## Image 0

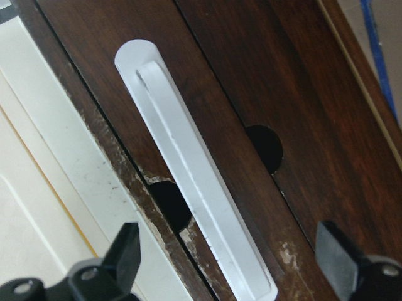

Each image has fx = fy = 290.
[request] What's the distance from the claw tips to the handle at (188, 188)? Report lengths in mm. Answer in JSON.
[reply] {"result_mm": 38}
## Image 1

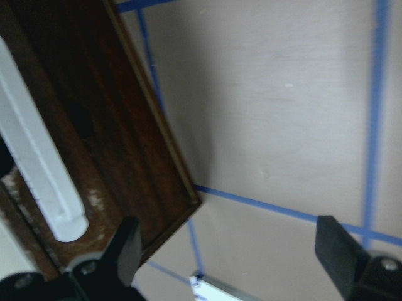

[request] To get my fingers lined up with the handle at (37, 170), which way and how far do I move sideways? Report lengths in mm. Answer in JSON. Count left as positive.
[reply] {"left_mm": 152}
